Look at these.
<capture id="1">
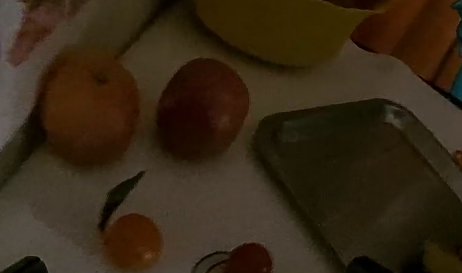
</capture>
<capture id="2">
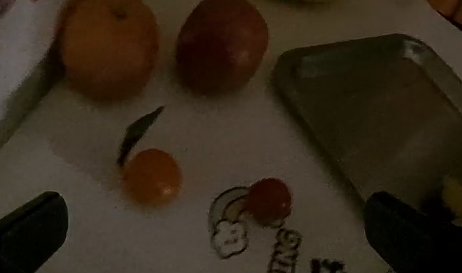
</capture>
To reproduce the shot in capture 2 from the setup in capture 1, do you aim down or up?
down

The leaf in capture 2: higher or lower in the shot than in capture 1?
higher

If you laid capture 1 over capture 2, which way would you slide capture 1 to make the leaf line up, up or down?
up

